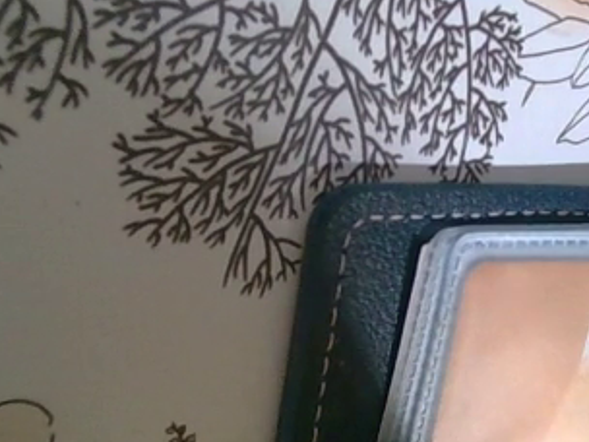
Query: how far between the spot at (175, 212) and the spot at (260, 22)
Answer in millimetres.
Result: 19 millimetres
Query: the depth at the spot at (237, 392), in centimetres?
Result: 8.2 centimetres
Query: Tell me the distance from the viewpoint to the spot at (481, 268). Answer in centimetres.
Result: 8.7 centimetres
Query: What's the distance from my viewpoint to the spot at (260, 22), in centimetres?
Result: 7.0 centimetres
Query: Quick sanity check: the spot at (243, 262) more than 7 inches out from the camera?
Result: No
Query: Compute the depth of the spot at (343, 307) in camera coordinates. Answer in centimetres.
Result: 8.2 centimetres
